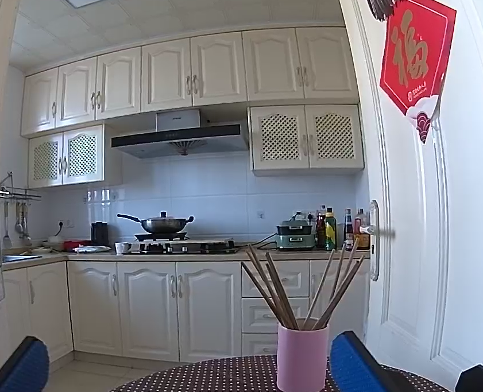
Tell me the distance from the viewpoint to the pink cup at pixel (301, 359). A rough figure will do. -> 48cm.
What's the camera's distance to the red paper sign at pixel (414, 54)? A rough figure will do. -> 71cm.
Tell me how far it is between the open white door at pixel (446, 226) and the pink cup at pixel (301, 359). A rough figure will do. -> 42cm.
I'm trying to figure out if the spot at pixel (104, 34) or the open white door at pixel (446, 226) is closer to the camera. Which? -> The open white door at pixel (446, 226).
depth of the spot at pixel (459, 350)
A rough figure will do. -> 56cm.
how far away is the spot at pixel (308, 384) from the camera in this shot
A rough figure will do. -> 48cm.
